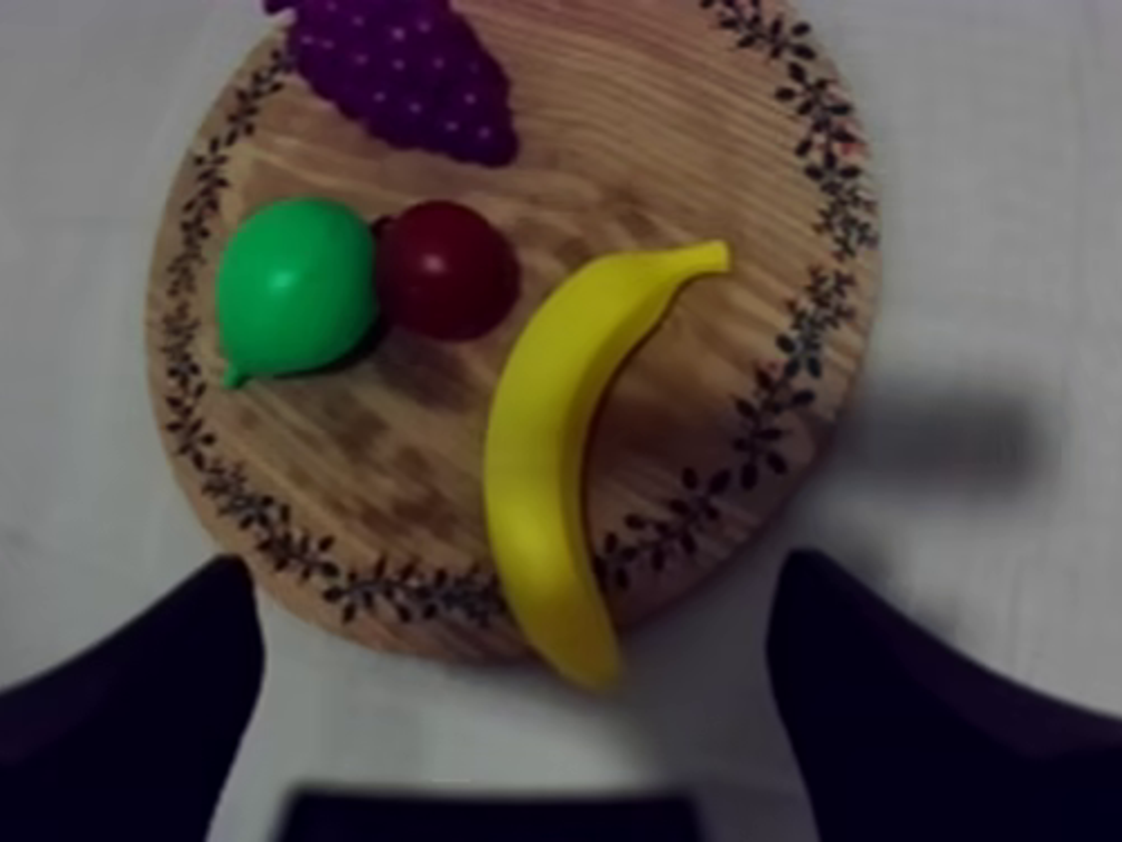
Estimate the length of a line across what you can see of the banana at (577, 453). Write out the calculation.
Actual size ≈ 12.7 cm
Opposite edges: (526, 637), (634, 251)
Size in pixels = √((634 - 526)² + (637 - 251)²) = 401 px
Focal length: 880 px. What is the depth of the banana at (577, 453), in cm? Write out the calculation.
Depth = focal length · actual size / size in pixels = 880 · 12.7 / 401 = 27.9 cm
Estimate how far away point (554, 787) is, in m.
0.285
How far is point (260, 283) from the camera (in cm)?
28.1
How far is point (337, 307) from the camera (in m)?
0.290
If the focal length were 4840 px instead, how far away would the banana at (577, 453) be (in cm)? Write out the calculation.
Depth = focal length · actual size / size in pixels = 4840 · 12.7 / 401 = 153.3 cm
